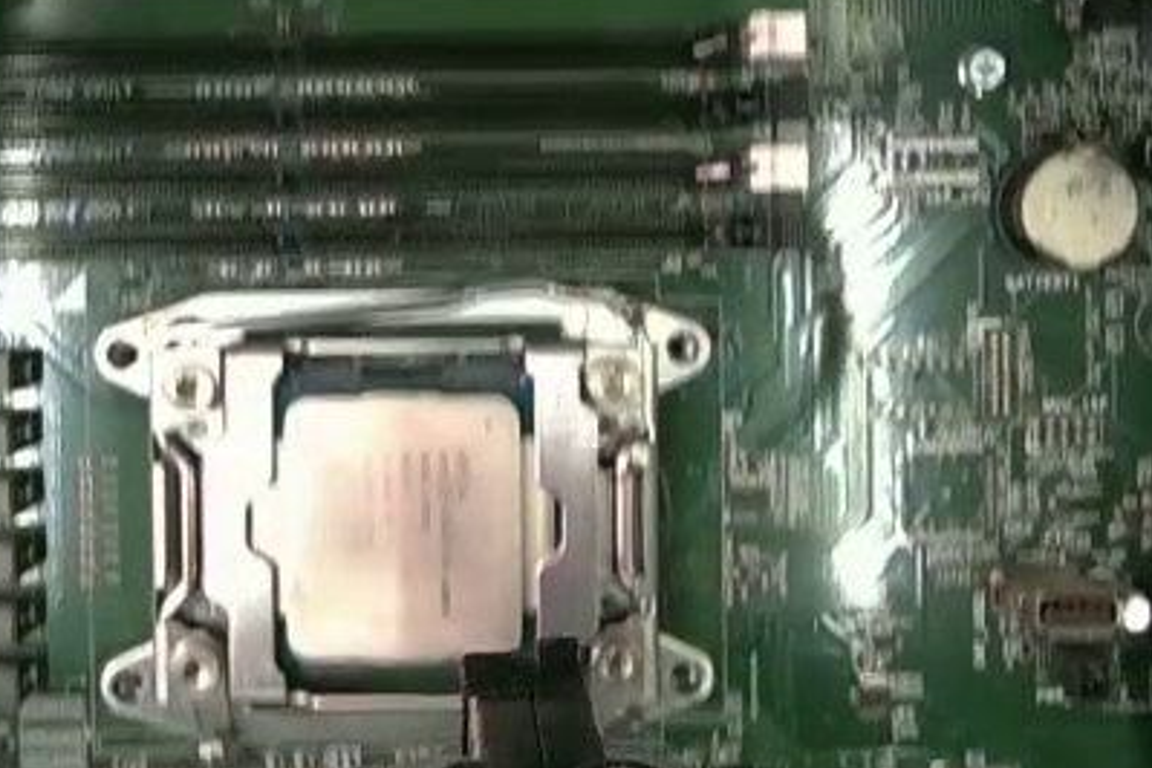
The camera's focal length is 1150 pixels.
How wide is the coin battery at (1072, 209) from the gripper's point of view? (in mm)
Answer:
22 millimeters
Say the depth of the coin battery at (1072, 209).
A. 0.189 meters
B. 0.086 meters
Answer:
A
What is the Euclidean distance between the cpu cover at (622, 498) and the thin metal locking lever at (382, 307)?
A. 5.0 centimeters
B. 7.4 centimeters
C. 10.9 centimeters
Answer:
A
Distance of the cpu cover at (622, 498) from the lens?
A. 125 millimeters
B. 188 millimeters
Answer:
B
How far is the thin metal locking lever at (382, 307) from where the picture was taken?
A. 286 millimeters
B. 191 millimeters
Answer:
B
